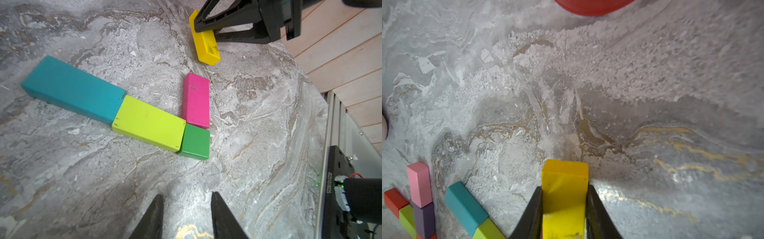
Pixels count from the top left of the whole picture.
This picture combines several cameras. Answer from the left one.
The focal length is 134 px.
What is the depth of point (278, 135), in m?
0.22
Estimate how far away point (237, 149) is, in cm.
17.2
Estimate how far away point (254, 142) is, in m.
0.19
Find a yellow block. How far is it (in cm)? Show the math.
Pixel: (206, 49)
Edge pixels: (193, 40), (214, 35)
Span in pixels = sqrt((214 - 193)**2 + (40 - 35)**2) = 22 px
Actual span ~ 2.7 cm
Depth = focal length * actual span / span in pixels = 134 * 2.7 / 22 = 16.4 cm
